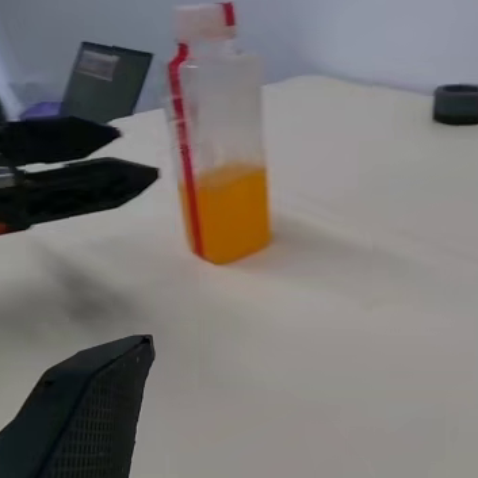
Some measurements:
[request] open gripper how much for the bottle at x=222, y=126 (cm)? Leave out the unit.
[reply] 6
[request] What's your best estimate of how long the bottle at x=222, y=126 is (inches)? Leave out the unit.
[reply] 6
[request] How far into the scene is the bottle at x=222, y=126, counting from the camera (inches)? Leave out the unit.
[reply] 14
